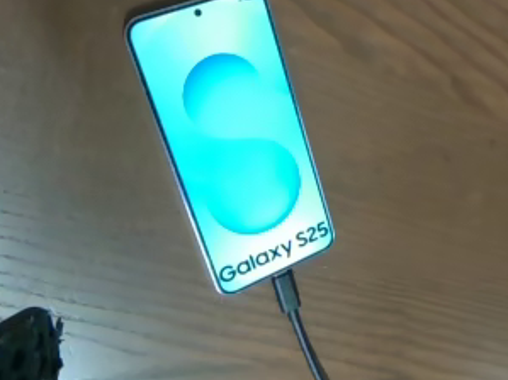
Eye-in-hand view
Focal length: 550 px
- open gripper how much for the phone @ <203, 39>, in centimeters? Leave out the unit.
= 6.8
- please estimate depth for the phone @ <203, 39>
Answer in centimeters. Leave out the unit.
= 25.8
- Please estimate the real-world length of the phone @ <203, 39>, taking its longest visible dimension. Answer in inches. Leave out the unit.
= 5.7
